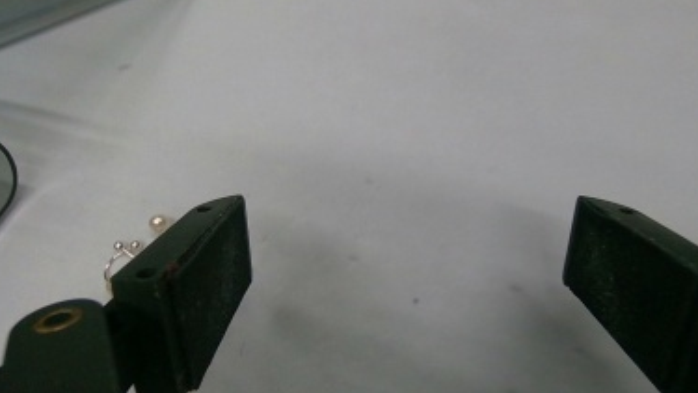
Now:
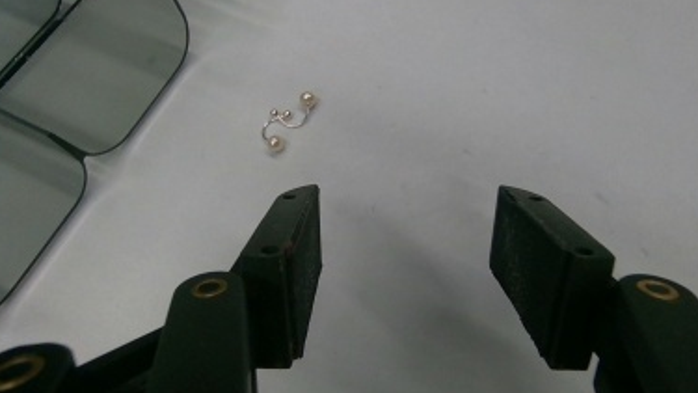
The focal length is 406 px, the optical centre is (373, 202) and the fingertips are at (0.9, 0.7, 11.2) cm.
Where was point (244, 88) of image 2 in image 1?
[87, 220]
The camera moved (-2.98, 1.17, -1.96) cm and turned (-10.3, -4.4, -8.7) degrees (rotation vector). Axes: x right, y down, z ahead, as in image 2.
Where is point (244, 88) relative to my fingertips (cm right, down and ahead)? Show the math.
Match in image 1: (87, 220)
Lens distortion: small
With the camera's turn undone = (87, 220) rotated by (10.3, 4.4, 8.7) degrees = (133, 108)
Disparity in x = 133 - 244 = -111 px
Pixels from centre = 133 - 373 = -240 px
Depth = (focal length * move right - pixels from centre * move ahead) / disparity = (406 * (-2.98) - (-240) * (-1.96)) / (-111) = (-1209.88 - 470.4) / (-111) = -1680.28 / (-111) = 15.1 cm
Right of the camera = (x - centre x) * depth / focal length = (244 - 373) * 15.1 / 406 = -4.8 cm
Down from the camera = (y - centre y) * depth / focal length = (88 - 202) * 15.1 / 406 = -4.2 cm
Offset = (right, down, depth) - fingertips = (-4.8, -4.2, 15.1) - (0.9, 0.7, 11.2) = (-5.7, -4.9, 3.9) cm
Is that point where the fingertips would close? no
